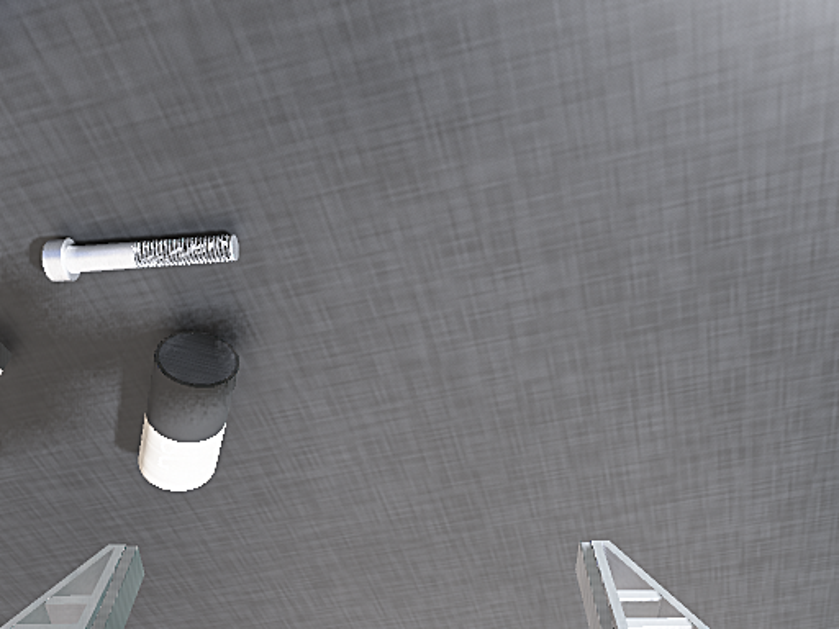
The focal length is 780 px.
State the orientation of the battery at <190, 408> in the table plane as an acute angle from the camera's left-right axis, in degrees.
72 deg

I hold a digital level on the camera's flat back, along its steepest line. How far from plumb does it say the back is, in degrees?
53 deg

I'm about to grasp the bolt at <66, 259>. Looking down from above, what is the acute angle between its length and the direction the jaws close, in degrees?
4 deg

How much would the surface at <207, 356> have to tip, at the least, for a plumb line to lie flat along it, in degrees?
0 deg

